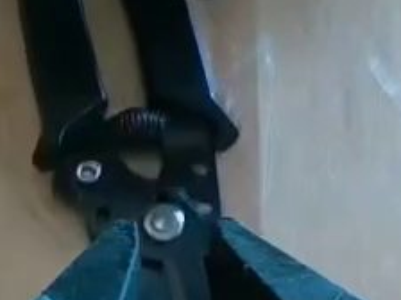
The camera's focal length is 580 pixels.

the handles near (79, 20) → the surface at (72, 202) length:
54 mm
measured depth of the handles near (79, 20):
157 mm
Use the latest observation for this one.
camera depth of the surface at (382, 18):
198 mm
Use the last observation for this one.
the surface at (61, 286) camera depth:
74 mm
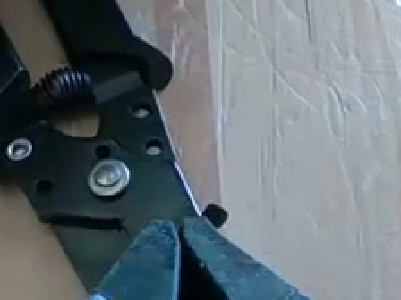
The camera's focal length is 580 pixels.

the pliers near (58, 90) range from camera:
150 mm
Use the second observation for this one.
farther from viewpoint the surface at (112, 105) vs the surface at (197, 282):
The surface at (112, 105)
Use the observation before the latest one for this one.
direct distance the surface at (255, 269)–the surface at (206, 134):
69 mm
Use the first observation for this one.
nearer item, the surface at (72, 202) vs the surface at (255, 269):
The surface at (255, 269)
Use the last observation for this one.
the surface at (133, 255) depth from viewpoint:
86 mm
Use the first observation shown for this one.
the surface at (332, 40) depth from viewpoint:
188 mm
